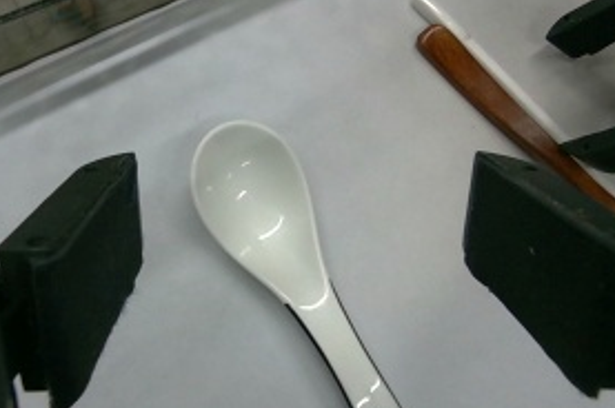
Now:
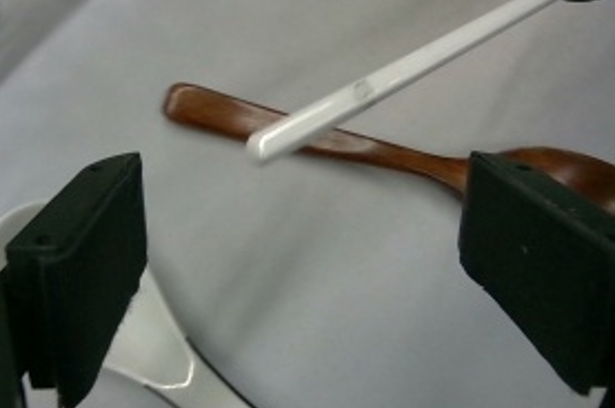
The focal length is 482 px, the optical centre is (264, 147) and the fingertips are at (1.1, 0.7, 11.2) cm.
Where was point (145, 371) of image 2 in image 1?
[287, 289]
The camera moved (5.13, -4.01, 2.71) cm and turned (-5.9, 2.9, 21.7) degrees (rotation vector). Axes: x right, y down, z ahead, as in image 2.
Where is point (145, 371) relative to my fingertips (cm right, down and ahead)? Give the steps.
Match in image 1: (287, 289)
Lens distortion: small
Corrected for the turn = (287, 289) rotated by (5.9, -2.9, -21.7) degrees = (303, 224)
Disparity in x = 303 - 145 = 158 px
Pixels from centre = 303 - 264 = 39 px
Depth = (focal length * move right - pixels from centre * move ahead) / disparity = (482 * 5.13 - 39 * 2.71) / 158 = (2472.66 - 105.69) / 158 = 2366.97 / 158 = 15.0 cm
Right of the camera = (x - centre x) * depth / focal length = (145 - 264) * 15.0 / 482 = -3.7 cm
Down from the camera = (y - centre y) * depth / focal length = (371 - 147) * 15.0 / 482 = 7.0 cm
Offset = (right, down, depth) - fingertips = (-3.7, 7.0, 15.0) - (1.1, 0.7, 11.2) = (-4.8, 6.3, 3.8) cm
Between the fingers? no
